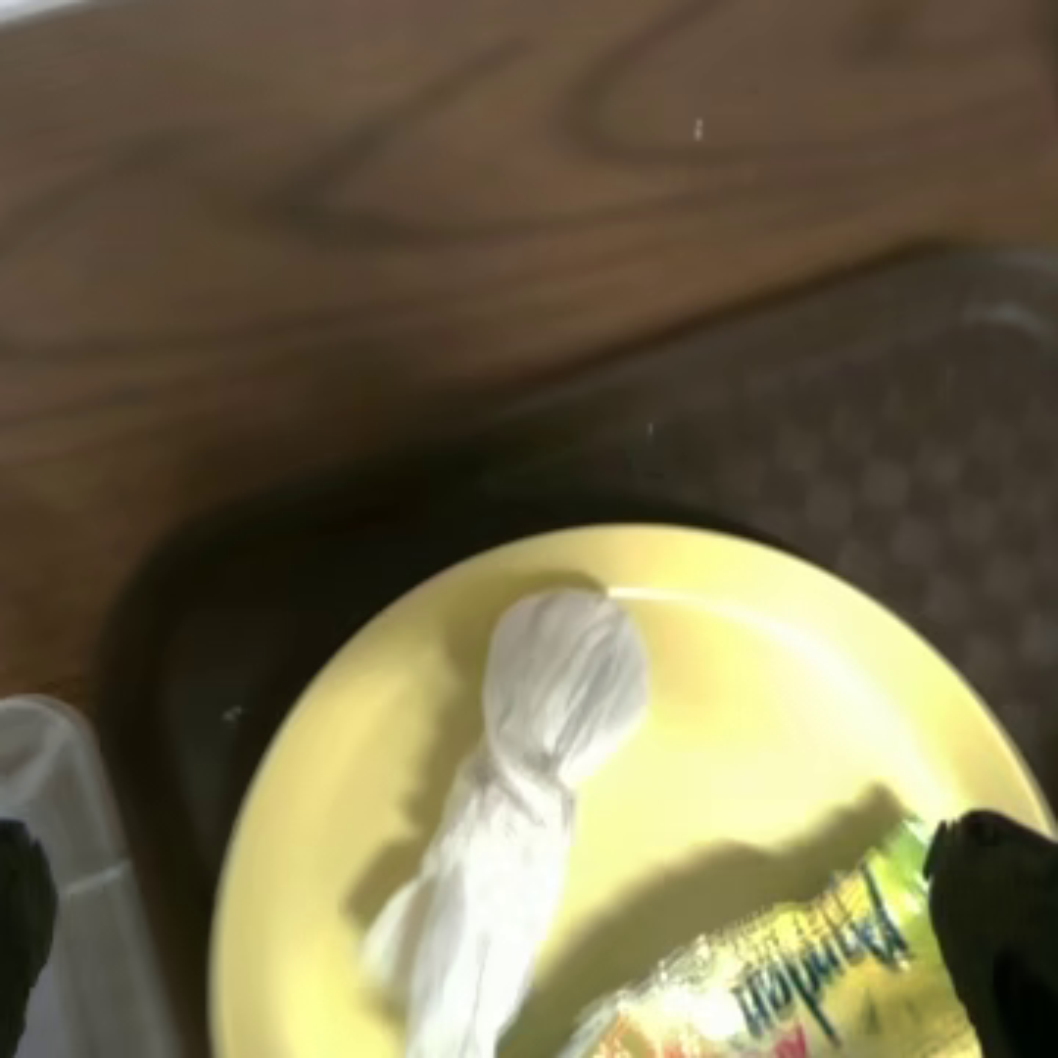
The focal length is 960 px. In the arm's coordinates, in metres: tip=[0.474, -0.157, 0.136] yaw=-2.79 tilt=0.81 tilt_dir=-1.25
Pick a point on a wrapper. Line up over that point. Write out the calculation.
Wrapper: at (800, 971)
Going straight down, the gripper lands at: (458, 875)
Gap right in the picture ≈ 0.076 m
Gap up in the picture ≈ -0.019 m
Picture right, in the arm's axes = (cos(yaw), sin(yaw)) = (cos(-2.79), sin(-2.79)) = (-0.939, -0.344)
Picture up, in the arm's axes = (-sin(yaw), cos(yaw)) = (0.344, -0.939)
Move = gap right × picture right + gap up × picture up = 0.076 × (-0.939, -0.344) + (-0.019) × (0.344, -0.939) = (-0.078, -0.008) m
Goal = tip + move = (0.474, -0.157) + (-0.078, -0.008) = (0.396, -0.165) m
Length of the move = √((-0.078)² + (-0.008)²) = 0.078 m
Lined up already (within 0.02 m)? 0.078 ≥ 0.02, so no
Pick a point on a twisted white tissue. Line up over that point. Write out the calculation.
Twisted white tissue: at (521, 771)
Going straight down, the gripper lands at: (458, 875)
Gap right in the picture ≈ 0.013 m
Gap up in the picture ≈ 0.022 m
Picture right, in the arm's axes = (cos(yaw), sin(yaw)) = (cos(-2.79), sin(-2.79)) = (-0.939, -0.344)
Picture up, in the arm's axes = (-sin(yaw), cos(yaw)) = (0.344, -0.939)
Move = gap right × picture right + gap up × picture up = 0.013 × (-0.939, -0.344) + 0.022 × (0.344, -0.939) = (-0.005, -0.025) m
Goal = tip + move = (0.474, -0.157) + (-0.005, -0.025) = (0.469, -0.182) m
Length of the move = √((-0.005)² + (-0.025)²) = 0.025 m
Lined up already (within 0.02 m)? 0.025 ≥ 0.02, so no
